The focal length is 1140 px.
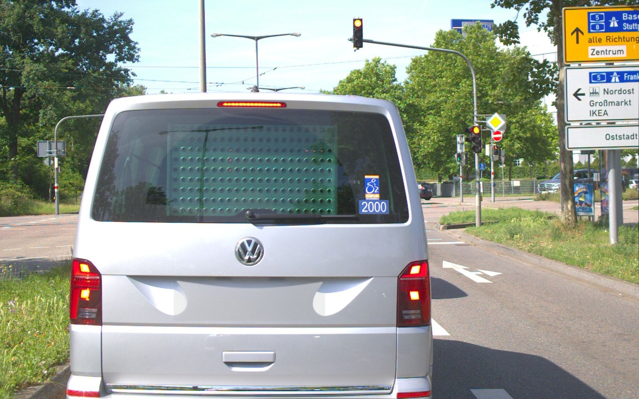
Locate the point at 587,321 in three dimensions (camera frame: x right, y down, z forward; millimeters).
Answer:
(2994, 1381, 12613)

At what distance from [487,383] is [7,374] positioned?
3.50 meters

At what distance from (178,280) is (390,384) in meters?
1.11

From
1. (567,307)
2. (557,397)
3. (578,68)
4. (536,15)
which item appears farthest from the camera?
(536,15)

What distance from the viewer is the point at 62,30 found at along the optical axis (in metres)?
76.5

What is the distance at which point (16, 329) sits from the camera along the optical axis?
8830mm

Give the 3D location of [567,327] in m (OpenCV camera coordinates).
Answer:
(2.63, 1.38, 11.98)

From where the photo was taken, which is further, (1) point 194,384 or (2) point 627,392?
(2) point 627,392

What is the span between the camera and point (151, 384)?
5.34 metres

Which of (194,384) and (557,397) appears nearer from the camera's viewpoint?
(194,384)

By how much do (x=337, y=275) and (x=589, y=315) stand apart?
832cm

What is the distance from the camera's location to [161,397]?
5395 mm

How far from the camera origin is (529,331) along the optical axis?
11.8 meters

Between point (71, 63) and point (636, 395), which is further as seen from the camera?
point (71, 63)

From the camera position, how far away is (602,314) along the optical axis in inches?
526

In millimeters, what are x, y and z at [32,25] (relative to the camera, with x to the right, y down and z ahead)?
(-19266, -11390, 76977)

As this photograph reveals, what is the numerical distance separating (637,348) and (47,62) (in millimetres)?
70137

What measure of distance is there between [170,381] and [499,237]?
22602 mm

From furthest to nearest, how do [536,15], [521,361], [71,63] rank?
[71,63]
[536,15]
[521,361]

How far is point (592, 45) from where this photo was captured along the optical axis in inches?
917

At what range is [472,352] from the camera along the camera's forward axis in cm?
1018

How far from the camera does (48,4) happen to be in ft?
251

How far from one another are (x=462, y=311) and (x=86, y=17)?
69.8 metres
